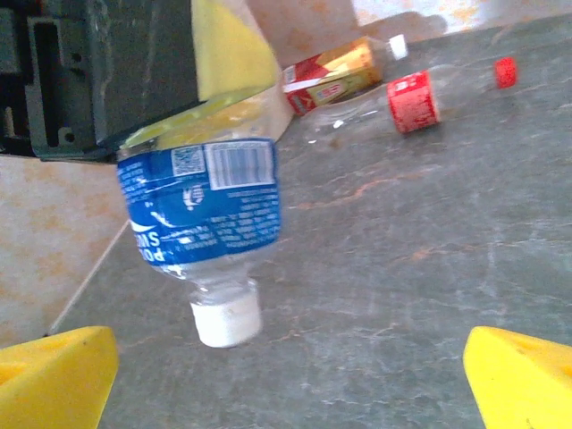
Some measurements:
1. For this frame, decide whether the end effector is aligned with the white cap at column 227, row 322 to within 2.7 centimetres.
No
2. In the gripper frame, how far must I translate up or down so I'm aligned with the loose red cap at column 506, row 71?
Up 4.6 centimetres
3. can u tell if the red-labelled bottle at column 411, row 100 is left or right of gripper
Right
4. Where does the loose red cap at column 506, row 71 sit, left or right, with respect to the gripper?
Right
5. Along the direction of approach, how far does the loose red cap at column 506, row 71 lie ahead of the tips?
31.4 centimetres
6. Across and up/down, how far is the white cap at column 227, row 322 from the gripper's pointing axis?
Left 2.8 centimetres, then down 3.8 centimetres
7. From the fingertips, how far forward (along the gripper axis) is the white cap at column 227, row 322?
4.8 centimetres
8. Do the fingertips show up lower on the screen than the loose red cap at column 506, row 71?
Yes
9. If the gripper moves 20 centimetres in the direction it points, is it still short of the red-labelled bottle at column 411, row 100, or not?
Yes
